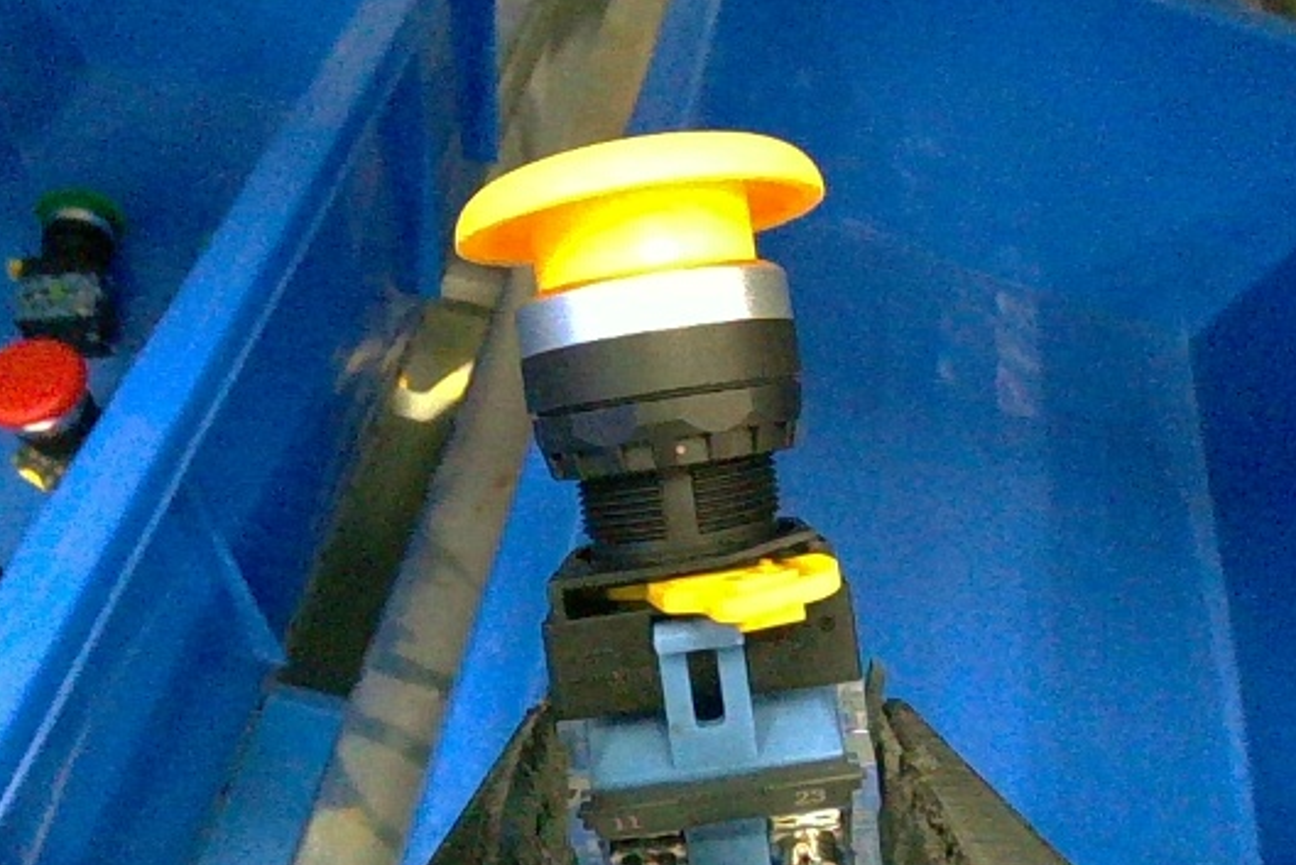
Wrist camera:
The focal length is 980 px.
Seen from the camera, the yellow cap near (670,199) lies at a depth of 3 inches.
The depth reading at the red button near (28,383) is 14 inches.
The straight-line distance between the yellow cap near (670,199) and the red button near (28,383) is 14 inches.
